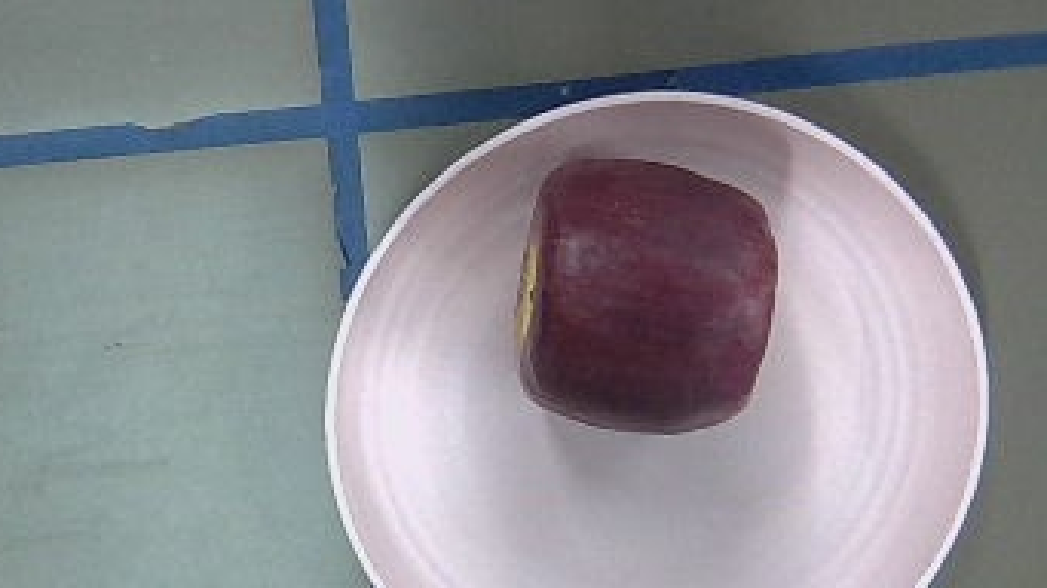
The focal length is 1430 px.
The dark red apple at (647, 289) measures 6.5 cm across.
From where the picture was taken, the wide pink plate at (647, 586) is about 46.3 cm away.
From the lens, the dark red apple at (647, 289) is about 37.0 cm away.
